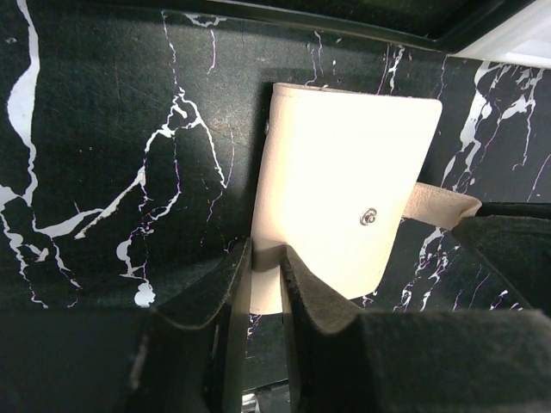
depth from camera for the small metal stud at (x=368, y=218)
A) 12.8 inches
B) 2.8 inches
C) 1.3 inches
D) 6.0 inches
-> D
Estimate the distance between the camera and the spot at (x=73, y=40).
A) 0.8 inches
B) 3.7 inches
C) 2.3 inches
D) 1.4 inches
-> B
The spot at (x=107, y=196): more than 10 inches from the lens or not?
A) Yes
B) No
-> B
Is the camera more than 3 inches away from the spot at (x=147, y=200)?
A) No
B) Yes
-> B
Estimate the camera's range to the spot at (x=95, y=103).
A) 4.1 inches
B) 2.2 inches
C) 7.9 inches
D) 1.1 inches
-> A
